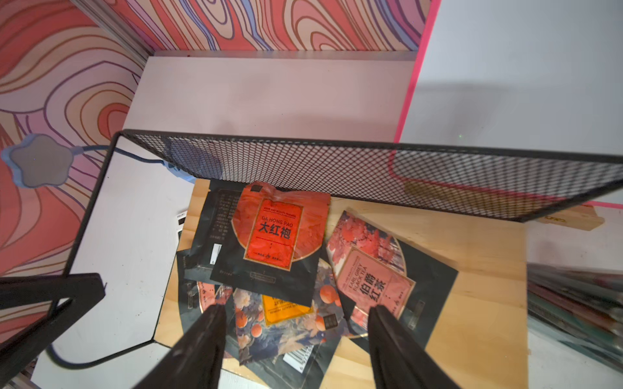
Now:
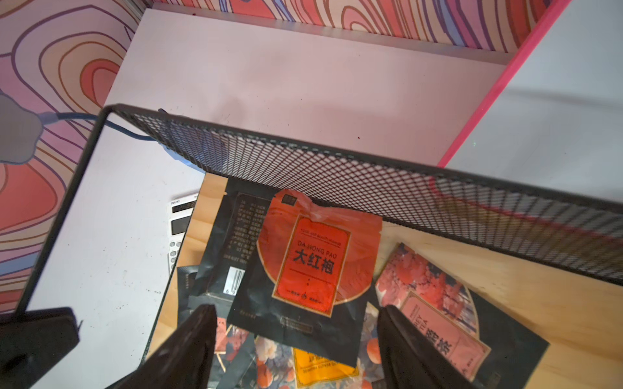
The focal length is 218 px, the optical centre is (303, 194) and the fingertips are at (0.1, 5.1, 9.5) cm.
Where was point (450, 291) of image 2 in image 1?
[383, 243]
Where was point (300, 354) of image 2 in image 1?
[267, 300]
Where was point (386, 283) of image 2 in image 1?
[335, 243]
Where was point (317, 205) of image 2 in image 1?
[280, 191]
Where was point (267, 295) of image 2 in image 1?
[239, 258]
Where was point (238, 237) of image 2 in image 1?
[220, 221]
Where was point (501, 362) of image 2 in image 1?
[424, 292]
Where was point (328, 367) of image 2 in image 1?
[290, 308]
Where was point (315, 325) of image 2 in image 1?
[277, 277]
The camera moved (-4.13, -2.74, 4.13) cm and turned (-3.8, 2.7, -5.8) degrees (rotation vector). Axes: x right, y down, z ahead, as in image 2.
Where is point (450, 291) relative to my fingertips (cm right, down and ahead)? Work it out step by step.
Match in image 1: (383, 243)
Lens distortion: small
Without the rotation = (383, 243) rotated by (3.8, -2.7, 5.8) degrees = (366, 234)
Disparity in x = 366 - 450 = -84 px
Pixels from centre = 366 - 303 = 63 px
Depth = (focal length × move right - pixels from centre × move ahead) / disparity = (218 × (-4.13) - 63 × 4.13) / (-84) = (-900.34 - 260.19) / (-84) = -1160.53 / (-84) = 13.8 cm
Right of the camera ≈ 9.4 cm
Down from the camera ≈ 5.8 cm
Offset = (right, down, depth) - fingertips = (9.4, 5.8, 13.8) - (0.1, 5.1, 9.5) = (9.3, 0.7, 4.3) cm
Is that point where the fingertips would close? no
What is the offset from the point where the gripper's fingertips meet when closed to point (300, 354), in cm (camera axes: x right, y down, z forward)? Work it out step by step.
Match in image 1: (267, 300)
Lens distortion: small
Without the rotation = (267, 300) rotated by (3.8, -2.7, 5.8) degrees = (248, 279)
Disparity in y = 279 - 354 = -75 px
Pixels from centre = 279 - 194 = 85 px
Depth = (focal length × move down - pixels from centre × move ahead) / disparity = (218 × (-2.74) - 85 × 4.13) / (-75) = (-597.32 - 351.05) / (-75) = -948.37 / (-75) = 12.6 cm
Right of the camera ≈ -0.2 cm
Down from the camera ≈ 8.7 cm
Offset = (right, down, depth) - fingertips = (-0.2, 8.7, 12.6) - (0.1, 5.1, 9.5) = (-0.3, 3.6, 3.1) cm
Is that point where the fingertips would close? no
